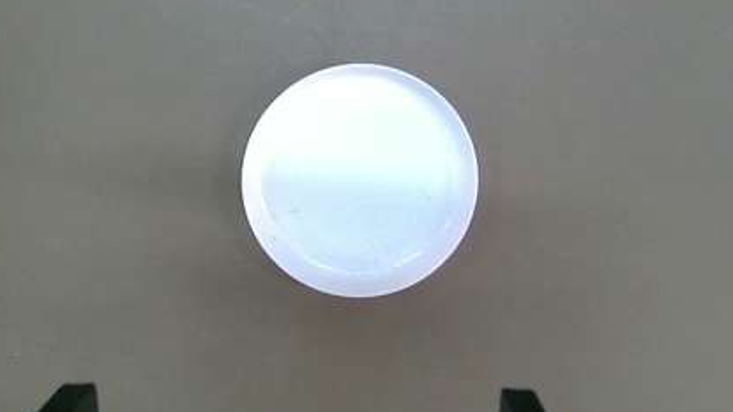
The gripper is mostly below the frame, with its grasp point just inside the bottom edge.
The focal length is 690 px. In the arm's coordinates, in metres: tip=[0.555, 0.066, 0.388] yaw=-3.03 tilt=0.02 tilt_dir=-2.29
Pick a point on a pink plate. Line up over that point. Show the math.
Pink plate: pixel (361, 179)
Where the gripper would land: (326, 181)
Error right in the picture ≈ 0.028 m
Error up in the picture ≈ 0.001 m
Picture right, in the arm's axes = (cos(yaw), sin(yaw)) = (cos(-3.03), sin(-3.03)) = (-0.994, -0.111)
Picture up, in the arm's axes = (-sin(yaw), cos(yaw)) = (0.111, -0.994)
Move = error right · picture right + error up · picture up = 0.028 · (-0.994, -0.111) + 0.001 · (0.111, -0.994) = (-0.028, -0.004) m
Target = tip + move = (0.555, 0.066) + (-0.028, -0.004) = (0.527, 0.062) m
Distance to move = √((-0.028)² + (-0.004)²) = 0.028 m
Already lined up (within 0.02 m)? 0.028 ≥ 0.02, so no
